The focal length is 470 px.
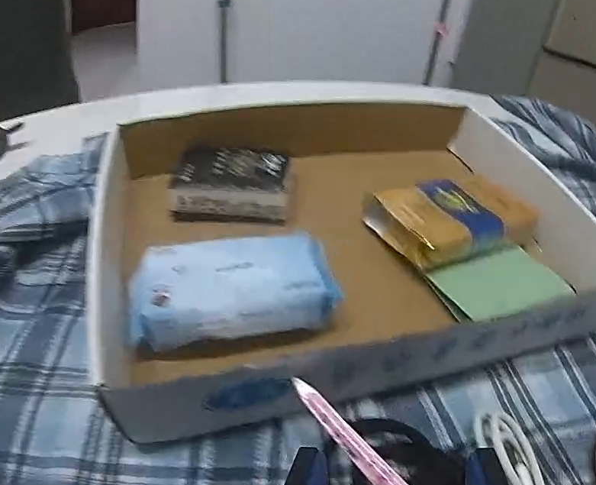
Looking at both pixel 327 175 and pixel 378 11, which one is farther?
pixel 378 11

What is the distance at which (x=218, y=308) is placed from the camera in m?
0.17

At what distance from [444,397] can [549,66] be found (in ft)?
3.22

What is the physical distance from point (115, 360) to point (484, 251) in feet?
0.62

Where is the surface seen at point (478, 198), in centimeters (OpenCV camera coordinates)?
(9.9, -2.7, 24.7)

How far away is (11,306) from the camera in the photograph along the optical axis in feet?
0.68

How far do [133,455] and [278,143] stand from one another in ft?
0.68

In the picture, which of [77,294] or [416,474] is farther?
[77,294]

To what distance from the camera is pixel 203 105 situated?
0.39 meters

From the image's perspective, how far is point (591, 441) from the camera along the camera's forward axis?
0.517ft

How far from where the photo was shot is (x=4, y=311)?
0.20 meters

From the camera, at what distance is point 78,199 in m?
0.25

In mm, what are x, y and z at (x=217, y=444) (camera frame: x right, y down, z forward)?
(-32, 71, 159)

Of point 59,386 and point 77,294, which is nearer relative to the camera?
point 59,386

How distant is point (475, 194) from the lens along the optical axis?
0.25 metres

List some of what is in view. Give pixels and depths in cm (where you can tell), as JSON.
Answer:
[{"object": "black packet", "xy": [232, 184], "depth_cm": 24.5}, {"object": "white cable", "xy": [507, 444]}, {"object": "pink strip", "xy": [388, 482]}, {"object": "gold-and-blue carton", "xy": [450, 218], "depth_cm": 23.0}, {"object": "blue tissue pack", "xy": [232, 299], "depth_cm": 17.8}, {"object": "shallow cardboard box", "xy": [549, 184], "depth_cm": 24.9}]

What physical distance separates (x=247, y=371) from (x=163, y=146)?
183 mm

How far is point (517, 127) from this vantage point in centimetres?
40.4
